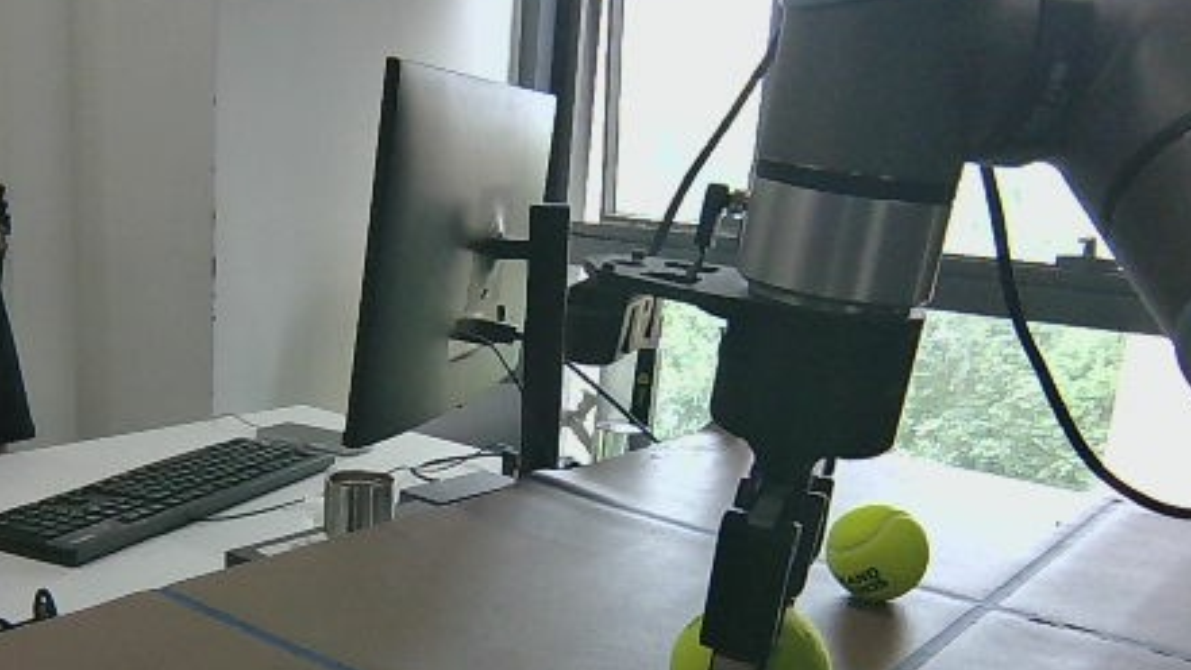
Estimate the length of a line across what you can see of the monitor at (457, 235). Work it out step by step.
Physical span: about 31.5 cm
Opposite edges: (436, 421), (475, 78)
Apparent span = sqrt((475 - 436)^2 + (421 - 78)^2) = 345 px
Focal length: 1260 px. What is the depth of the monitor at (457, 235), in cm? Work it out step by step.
Distance = focal length * physical span / apparent span = 1260 * 31.5 / 345 = 115.0 cm
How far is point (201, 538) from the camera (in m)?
1.218
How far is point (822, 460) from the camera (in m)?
0.437
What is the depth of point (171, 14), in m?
2.322
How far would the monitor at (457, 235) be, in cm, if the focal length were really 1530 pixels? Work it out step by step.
Distance = focal length * physical span / apparent span = 1530 * 31.5 / 345 = 139.7 cm
